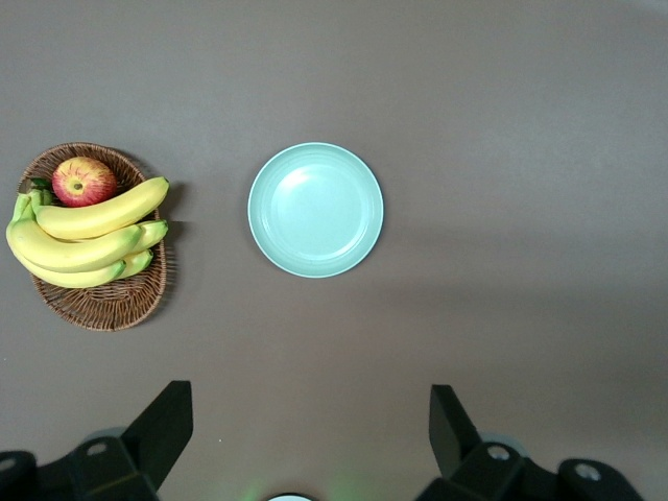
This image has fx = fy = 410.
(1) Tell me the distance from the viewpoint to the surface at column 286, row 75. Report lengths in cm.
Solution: 58 centimeters
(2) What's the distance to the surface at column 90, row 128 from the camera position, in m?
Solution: 0.59 meters
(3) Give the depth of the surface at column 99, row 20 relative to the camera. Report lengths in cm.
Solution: 56 centimeters
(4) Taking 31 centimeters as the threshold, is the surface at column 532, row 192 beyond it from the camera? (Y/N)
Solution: Y
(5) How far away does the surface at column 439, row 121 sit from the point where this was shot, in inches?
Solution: 24 inches
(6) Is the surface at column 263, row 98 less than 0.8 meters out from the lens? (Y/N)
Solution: Y
